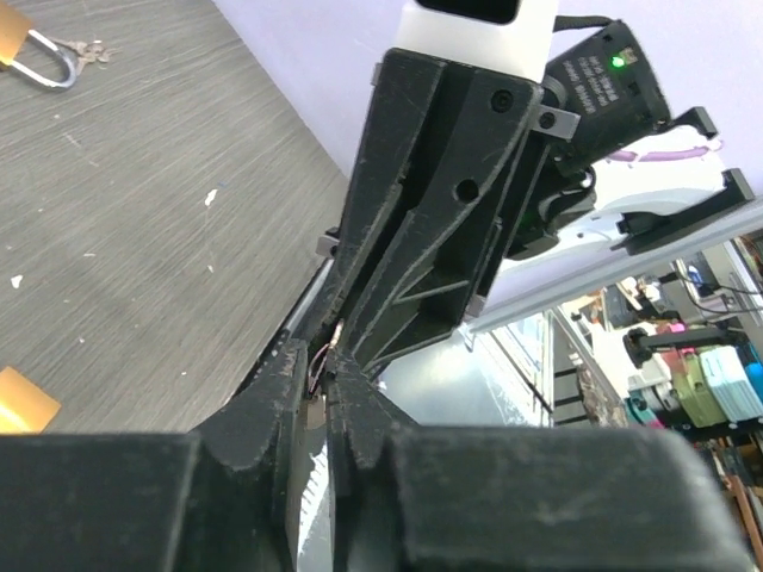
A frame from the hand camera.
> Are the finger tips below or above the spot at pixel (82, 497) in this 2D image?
above
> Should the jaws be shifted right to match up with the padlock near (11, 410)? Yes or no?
no
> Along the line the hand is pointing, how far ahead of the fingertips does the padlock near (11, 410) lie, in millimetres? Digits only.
68
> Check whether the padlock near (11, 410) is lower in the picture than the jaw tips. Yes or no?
yes
